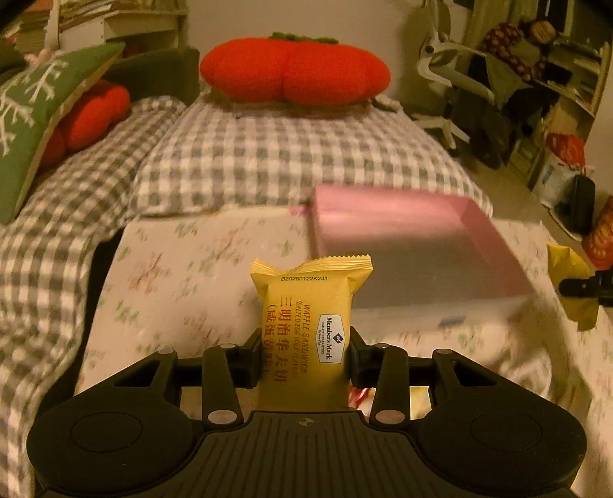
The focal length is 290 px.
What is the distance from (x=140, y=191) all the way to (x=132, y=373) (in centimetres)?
32.6

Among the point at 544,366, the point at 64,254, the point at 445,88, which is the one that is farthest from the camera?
the point at 445,88

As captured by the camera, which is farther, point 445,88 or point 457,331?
point 445,88

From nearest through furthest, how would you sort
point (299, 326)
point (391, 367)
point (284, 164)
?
point (391, 367)
point (299, 326)
point (284, 164)

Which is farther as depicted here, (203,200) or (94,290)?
(203,200)

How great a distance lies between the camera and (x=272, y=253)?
32.6 cm

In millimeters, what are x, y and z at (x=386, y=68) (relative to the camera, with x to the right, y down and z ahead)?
(152, -379, 445)

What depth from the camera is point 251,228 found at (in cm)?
35.0

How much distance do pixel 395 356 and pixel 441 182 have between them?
1.301 ft

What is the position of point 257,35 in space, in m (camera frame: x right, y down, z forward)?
(-0.344, -1.570, 1.480)

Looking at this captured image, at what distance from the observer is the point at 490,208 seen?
17.85 inches

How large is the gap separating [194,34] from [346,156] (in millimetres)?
1955

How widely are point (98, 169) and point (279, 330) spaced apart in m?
0.397

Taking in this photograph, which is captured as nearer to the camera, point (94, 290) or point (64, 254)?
point (64, 254)

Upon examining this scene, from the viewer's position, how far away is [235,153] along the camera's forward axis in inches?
13.95

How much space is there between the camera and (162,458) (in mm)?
42

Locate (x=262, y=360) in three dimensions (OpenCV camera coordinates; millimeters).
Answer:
(-20, 43, 121)

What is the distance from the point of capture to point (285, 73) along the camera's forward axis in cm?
36.9

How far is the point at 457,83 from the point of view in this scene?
121.3cm

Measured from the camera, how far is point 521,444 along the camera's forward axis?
4.0 centimetres

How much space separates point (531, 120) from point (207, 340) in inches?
75.11

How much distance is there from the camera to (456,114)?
4.950 feet

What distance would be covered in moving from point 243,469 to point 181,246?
312 millimetres
